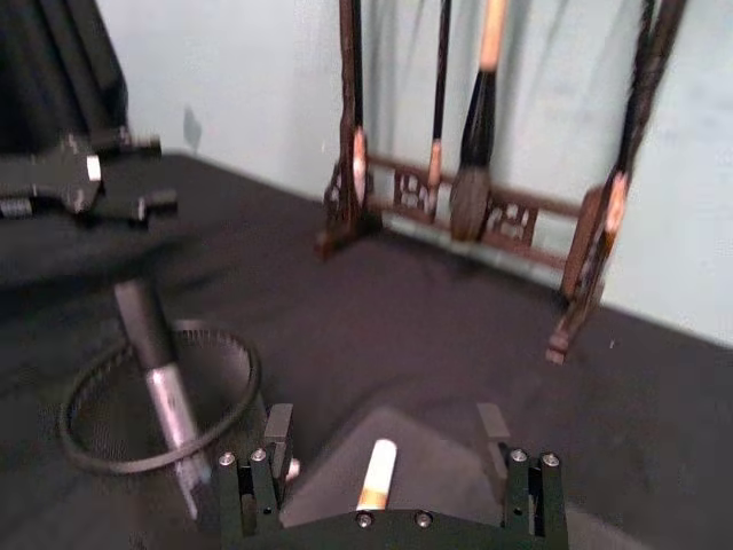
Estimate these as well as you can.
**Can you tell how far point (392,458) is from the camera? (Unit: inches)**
10.5 in

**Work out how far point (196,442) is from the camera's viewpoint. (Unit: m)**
0.179 m

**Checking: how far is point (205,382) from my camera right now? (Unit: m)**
0.247 m

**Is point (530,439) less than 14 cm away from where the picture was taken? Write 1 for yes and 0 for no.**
0

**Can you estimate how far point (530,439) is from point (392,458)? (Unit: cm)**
9.2 cm

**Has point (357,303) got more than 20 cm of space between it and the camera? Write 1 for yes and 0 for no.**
1

